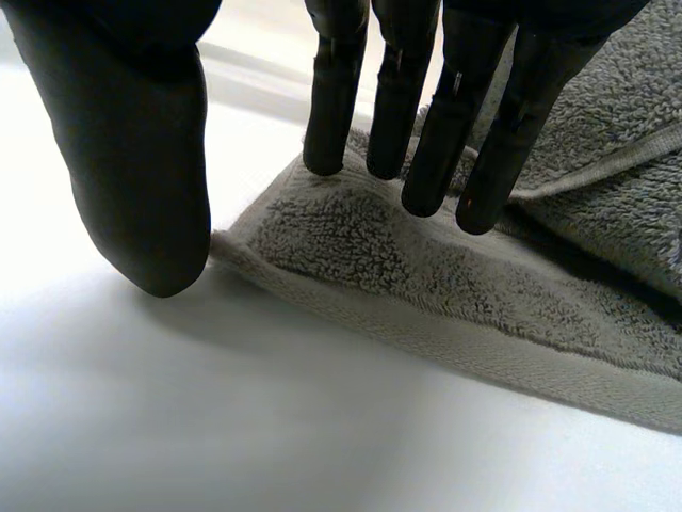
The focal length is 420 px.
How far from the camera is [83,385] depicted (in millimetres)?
116
